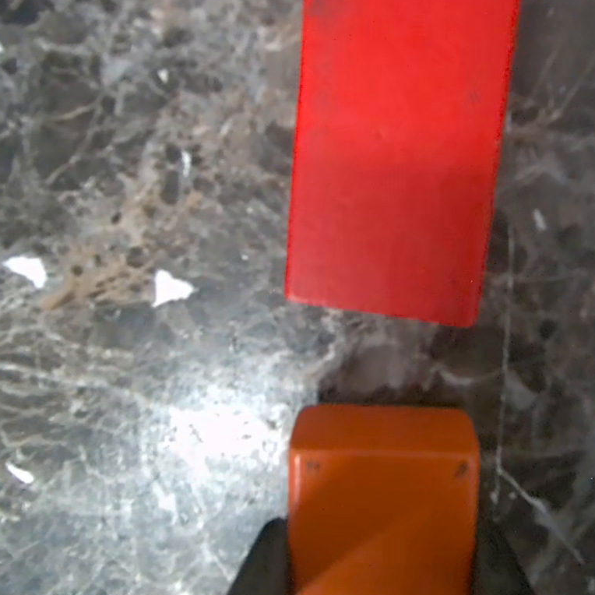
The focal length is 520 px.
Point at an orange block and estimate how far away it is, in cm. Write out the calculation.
Location: (384, 468)
Edge pixels: (290, 551), (473, 555)
Apparent size = sqrt((473 - 290)**2 + (555 - 551)**2) = 183 px
True size ~ 2.9 cm
Distance from the camera = focal length * true size / apparent size = 520 * 2.9 / 183 = 8.2 cm
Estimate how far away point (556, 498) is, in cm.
9.4
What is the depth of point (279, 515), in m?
0.101
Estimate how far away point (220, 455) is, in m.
0.100
